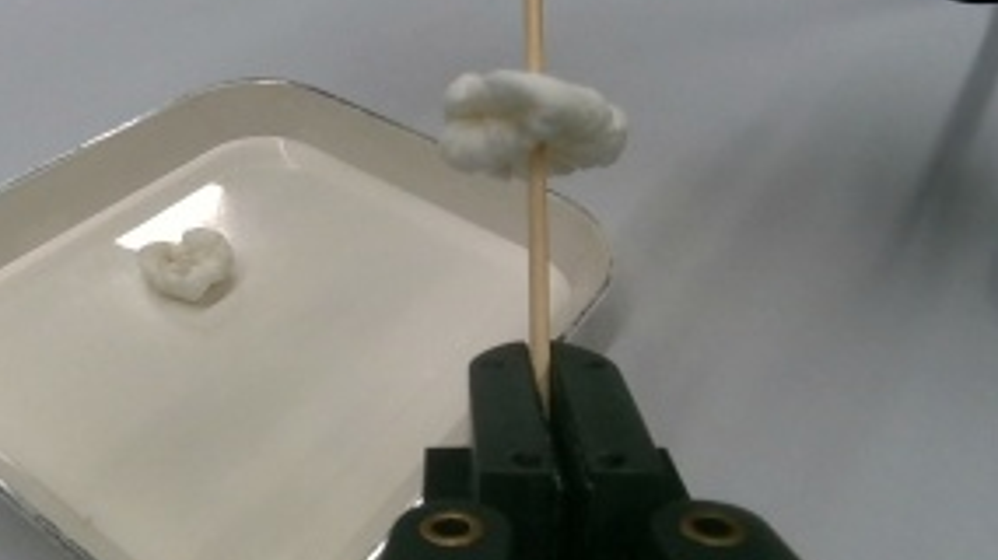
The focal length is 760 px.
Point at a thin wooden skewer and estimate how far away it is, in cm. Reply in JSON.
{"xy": [544, 379], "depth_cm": 10.3}
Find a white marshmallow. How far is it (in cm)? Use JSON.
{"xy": [187, 267], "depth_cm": 19.9}
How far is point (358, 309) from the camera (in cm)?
20.6
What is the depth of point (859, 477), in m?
0.181
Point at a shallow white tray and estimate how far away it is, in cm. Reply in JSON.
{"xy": [204, 435], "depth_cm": 17.6}
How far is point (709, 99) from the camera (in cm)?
29.8
